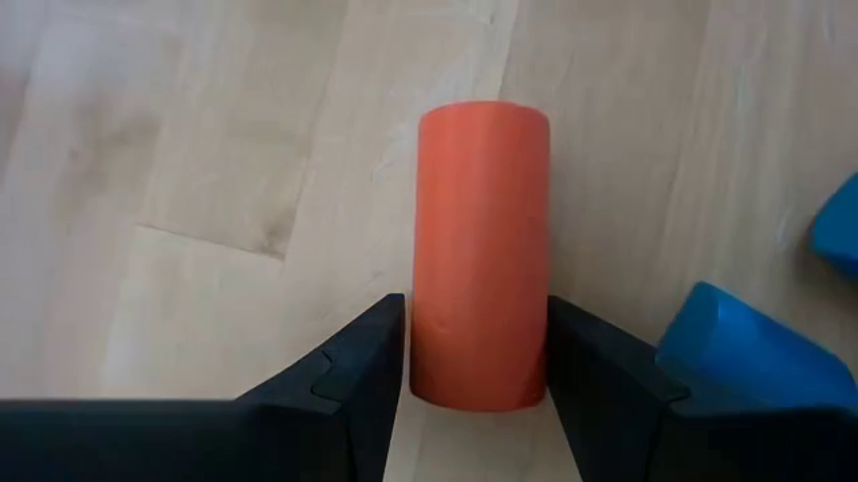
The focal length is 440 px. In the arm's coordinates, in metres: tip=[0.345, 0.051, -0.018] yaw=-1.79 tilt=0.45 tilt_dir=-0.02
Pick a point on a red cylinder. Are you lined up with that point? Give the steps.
Red cylinder: pixel (479, 213)
Spot straight below the gripper: (472, 321)
Offset right in the picture: about 0.001 m
Offset up in the picture: about 0.023 m
Picture right, in the arm's axes = (cos(yaw), sin(yaw)) = (cos(-1.79), sin(-1.79)) = (-0.217, -0.976)
Picture up, in the arm's axes = (-sin(yaw), cos(yaw)) = (0.976, -0.217)
Move = offset right * picture right + offset up * picture up = 0.001 * (-0.217, -0.976) + 0.023 * (0.976, -0.217) = (0.022, -0.006) m
Goal = tip + move = (0.345, 0.051) + (0.022, -0.006) = (0.367, 0.045) m
Length of the move = sqrt(0.022^2 + (-0.006)^2) = 0.023 m
Lined up (within 0.02 m)? 0.023 >= 0.02, so no
